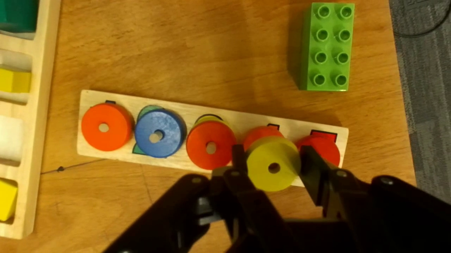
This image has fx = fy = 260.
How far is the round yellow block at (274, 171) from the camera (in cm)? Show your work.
Physical size ~ 3.5 cm
Edge pixels: (271, 136), (276, 191)
Size in pixels = sqrt((276 - 271)**2 + (191 - 136)**2) = 55 px
Depth = focal length * physical size / size in pixels = 260 * 3.5 / 55 = 16.5 cm
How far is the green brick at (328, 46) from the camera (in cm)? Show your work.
Physical size ~ 3.5 cm
Edge pixels: (302, 44), (350, 48)
Size in pixels = sqrt((350 - 302)**2 + (48 - 44)**2) = 48 px
Depth = focal length * physical size / size in pixels = 260 * 3.5 / 48 = 19.0 cm
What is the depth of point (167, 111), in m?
0.203
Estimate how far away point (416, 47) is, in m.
1.038
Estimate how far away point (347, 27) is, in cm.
19.0
